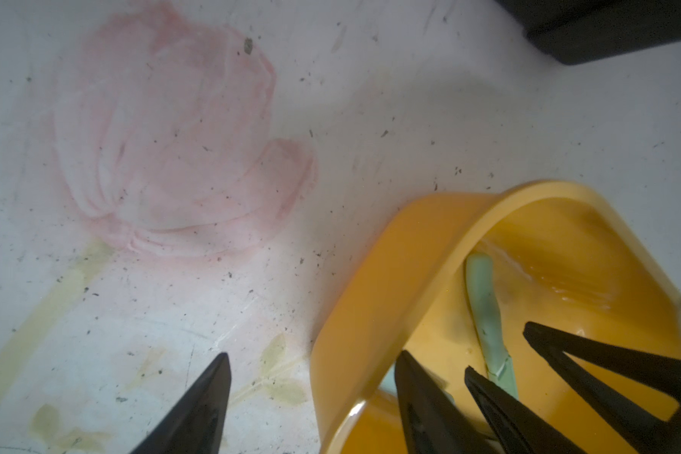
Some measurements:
In this image, the depth of the shallow yellow plastic storage box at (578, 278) is roughly 16.9 centimeters.
Centering the tool tip on the shallow yellow plastic storage box calls for a sideways translation of 17.5 centimeters right.
